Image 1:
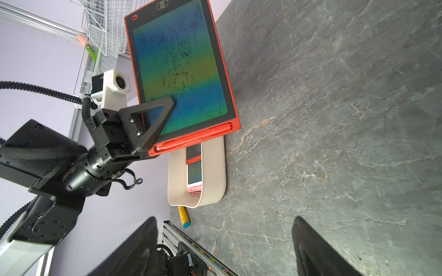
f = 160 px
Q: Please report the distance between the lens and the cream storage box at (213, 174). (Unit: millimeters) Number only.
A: 399
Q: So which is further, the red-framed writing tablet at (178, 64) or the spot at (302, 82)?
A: spot at (302, 82)
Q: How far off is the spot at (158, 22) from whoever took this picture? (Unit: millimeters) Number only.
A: 240
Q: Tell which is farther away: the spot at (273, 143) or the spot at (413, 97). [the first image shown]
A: spot at (273, 143)
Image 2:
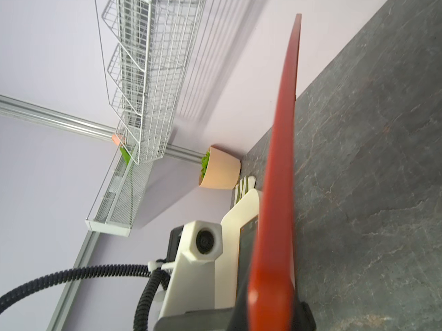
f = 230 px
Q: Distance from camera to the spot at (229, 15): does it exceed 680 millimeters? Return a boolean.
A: False
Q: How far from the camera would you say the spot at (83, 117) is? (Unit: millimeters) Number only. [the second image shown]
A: 801
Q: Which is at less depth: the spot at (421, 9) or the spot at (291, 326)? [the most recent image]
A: spot at (291, 326)
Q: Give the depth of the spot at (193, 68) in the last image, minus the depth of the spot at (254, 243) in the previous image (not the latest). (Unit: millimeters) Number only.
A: 221
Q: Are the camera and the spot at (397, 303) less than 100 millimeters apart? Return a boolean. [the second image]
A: False
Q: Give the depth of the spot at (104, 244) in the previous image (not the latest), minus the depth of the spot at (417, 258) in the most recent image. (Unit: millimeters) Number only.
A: 449
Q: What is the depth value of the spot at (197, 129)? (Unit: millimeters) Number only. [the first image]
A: 212
